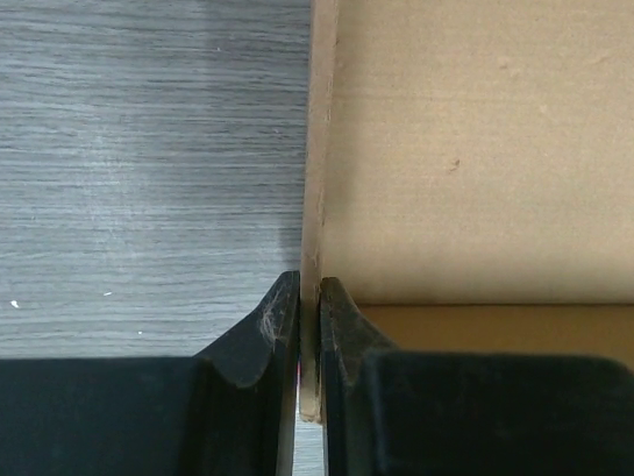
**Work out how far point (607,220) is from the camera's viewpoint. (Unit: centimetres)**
17.8cm

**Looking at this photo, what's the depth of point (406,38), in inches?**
5.6in

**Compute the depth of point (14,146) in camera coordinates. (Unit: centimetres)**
15.1cm

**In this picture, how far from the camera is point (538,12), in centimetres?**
14.3cm

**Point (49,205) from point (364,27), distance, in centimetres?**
12.6cm

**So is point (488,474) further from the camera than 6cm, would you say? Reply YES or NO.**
NO

